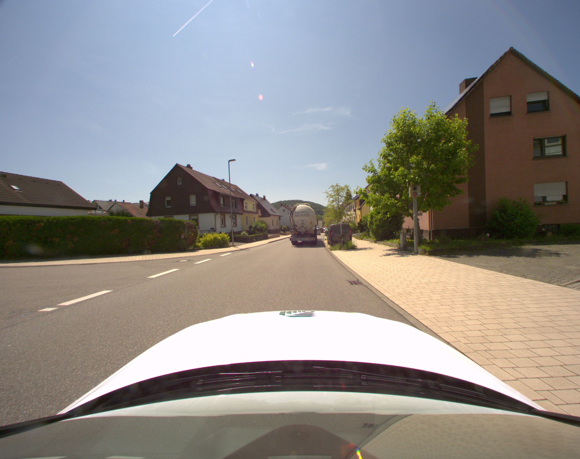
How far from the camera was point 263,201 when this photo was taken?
185ft

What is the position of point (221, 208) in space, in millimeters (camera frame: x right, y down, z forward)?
(-9377, -2427, 27879)

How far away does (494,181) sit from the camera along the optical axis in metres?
13.3

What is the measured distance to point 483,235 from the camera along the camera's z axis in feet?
38.0

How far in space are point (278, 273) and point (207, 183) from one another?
2509cm

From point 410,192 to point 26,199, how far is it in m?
35.6

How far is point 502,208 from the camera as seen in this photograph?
1237 cm

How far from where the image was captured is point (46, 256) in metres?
11.9

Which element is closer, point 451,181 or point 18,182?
point 451,181

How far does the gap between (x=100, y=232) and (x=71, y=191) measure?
25038 millimetres

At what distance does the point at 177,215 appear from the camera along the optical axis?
1074 inches

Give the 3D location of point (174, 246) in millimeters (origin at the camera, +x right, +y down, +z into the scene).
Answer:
(-8445, 1304, 15352)

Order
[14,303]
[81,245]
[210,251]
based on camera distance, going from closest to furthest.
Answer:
[14,303], [81,245], [210,251]

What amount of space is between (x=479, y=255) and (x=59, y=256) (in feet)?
68.9

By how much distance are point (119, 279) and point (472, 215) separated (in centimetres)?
1829

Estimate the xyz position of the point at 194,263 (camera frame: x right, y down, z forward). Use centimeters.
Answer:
(-480, 167, 1049)

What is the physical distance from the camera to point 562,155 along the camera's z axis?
12.9 metres

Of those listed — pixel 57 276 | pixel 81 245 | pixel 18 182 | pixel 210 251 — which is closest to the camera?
pixel 57 276

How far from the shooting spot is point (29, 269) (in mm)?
9565

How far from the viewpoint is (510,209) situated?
12.0 metres

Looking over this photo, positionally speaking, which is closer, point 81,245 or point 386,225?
point 81,245

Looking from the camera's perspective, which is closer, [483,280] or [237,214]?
[483,280]

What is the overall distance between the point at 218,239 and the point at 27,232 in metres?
10.7
